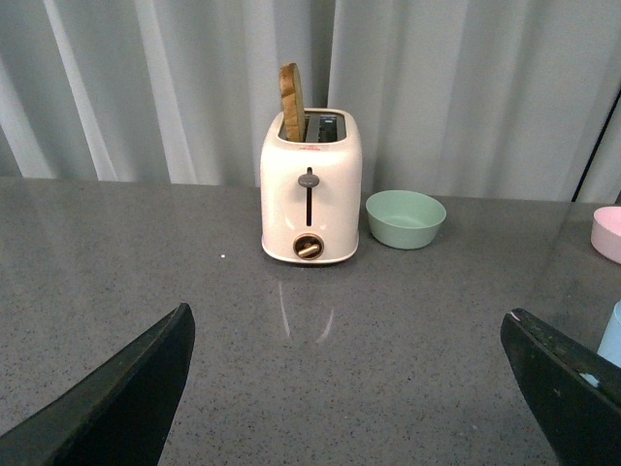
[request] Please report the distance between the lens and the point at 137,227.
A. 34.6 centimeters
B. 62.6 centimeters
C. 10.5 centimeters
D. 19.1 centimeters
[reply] B
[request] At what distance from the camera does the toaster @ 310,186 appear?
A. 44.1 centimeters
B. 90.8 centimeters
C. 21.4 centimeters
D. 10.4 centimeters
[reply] A
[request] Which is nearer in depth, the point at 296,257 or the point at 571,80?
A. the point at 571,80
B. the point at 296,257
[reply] B
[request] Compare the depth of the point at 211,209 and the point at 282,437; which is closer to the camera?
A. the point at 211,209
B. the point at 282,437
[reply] B
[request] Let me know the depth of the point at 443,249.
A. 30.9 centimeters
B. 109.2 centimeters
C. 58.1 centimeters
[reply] C
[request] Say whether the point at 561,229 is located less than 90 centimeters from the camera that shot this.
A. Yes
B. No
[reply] A
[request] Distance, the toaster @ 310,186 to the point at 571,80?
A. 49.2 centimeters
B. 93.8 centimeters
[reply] A
